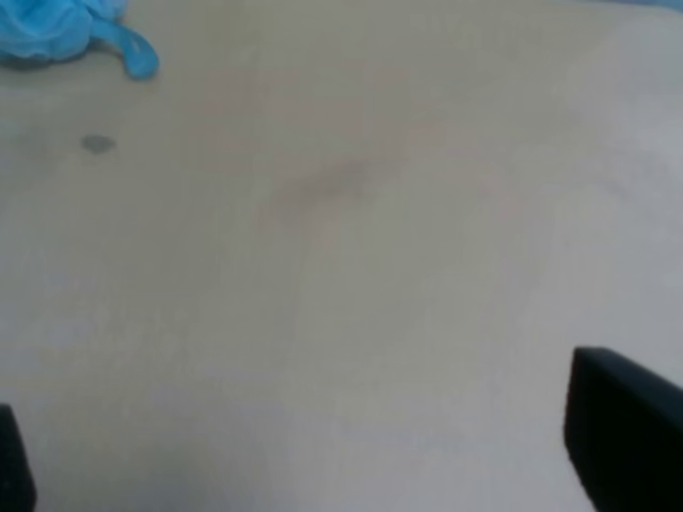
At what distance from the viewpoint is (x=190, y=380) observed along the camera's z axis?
0.391 meters

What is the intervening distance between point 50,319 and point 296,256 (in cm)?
15.8

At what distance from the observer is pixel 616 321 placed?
418 mm

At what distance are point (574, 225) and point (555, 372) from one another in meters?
0.117

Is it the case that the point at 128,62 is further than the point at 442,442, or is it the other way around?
the point at 128,62

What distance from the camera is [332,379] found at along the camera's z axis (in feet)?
1.288

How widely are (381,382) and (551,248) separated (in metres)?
0.155

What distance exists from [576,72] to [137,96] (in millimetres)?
359

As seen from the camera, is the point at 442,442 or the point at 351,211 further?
the point at 351,211

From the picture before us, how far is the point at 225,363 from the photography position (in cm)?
39.7

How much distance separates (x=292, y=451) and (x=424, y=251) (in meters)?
0.162

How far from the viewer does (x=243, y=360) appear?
0.399 meters

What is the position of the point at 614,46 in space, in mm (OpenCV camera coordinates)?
(229, -192, 569)

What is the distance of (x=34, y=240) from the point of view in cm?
44.5

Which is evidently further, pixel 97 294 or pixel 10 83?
pixel 10 83

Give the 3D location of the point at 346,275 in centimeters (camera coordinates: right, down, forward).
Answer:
(-0.1, 0.4, 43.4)

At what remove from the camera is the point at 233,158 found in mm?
490

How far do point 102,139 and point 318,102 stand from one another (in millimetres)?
167

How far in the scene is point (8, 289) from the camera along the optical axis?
423 mm

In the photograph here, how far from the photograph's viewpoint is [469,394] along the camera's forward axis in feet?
1.275

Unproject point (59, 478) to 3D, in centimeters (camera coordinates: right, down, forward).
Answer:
(-15.6, 11.3, 35.8)
